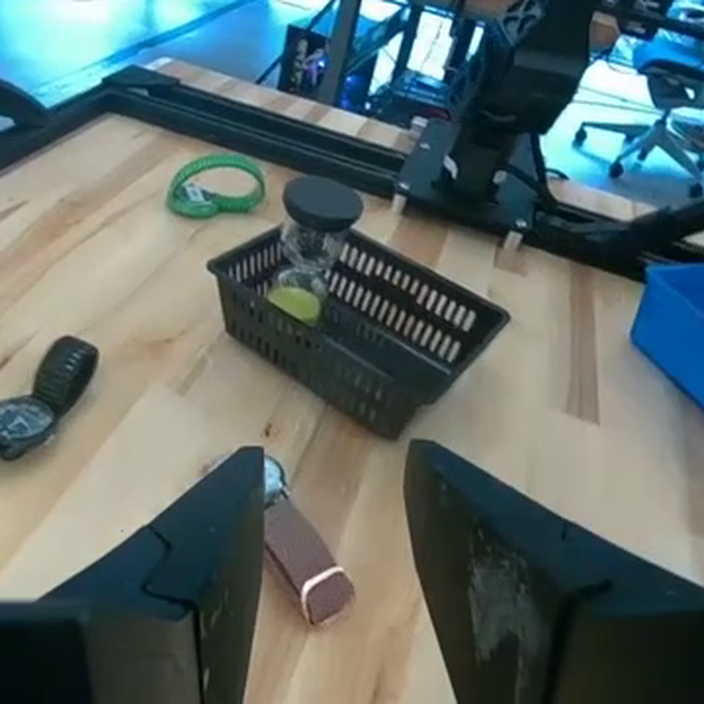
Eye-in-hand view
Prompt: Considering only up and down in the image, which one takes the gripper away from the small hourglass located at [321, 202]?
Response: Down

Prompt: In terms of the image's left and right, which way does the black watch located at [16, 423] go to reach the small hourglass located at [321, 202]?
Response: Right

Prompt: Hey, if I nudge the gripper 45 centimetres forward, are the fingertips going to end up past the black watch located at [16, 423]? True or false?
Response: True

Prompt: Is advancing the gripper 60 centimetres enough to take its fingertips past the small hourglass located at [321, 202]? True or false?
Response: True

